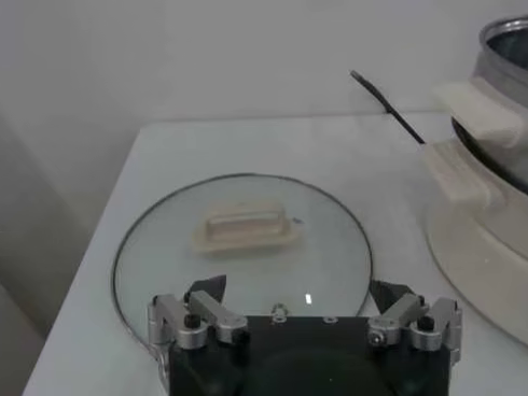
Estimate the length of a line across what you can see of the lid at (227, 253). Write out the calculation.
Physical size ≈ 27.6 cm
Edges: (115, 267), (365, 236)
Size in the image = √((365 - 115)² + (267 - 236)²) = 252 px
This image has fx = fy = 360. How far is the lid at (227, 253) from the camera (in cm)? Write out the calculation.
Distance = focal length × physical size / size in the image = 360 × 27.6 / 252 = 39.4 cm
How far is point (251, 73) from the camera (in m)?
0.581
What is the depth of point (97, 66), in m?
0.551
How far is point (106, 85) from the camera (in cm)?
56.9
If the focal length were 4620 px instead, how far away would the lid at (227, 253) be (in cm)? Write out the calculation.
Distance = focal length × physical size / size in the image = 4620 × 27.6 / 252 = 506.0 cm
